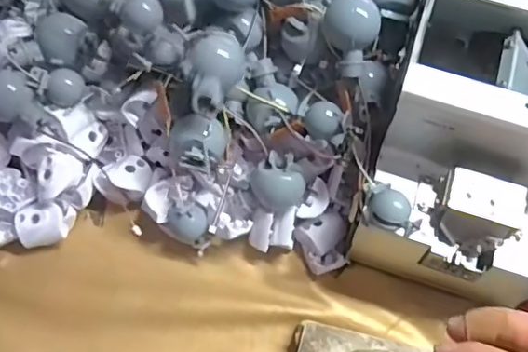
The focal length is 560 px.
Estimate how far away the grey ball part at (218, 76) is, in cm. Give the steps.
Edge pixels: (214, 29), (214, 113)
Real size ≈ 5.2 cm
Size in the image = 113 - 29 = 84 px
Depth = focal length × real size / size in the image = 560 × 5.2 / 84 = 34.7 cm
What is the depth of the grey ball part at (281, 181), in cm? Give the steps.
Edge pixels: (273, 150), (273, 212)
Real size ≈ 4.2 cm
Size in the image = 212 - 150 = 62 px
Depth = focal length × real size / size in the image = 560 × 4.2 / 62 = 37.9 cm
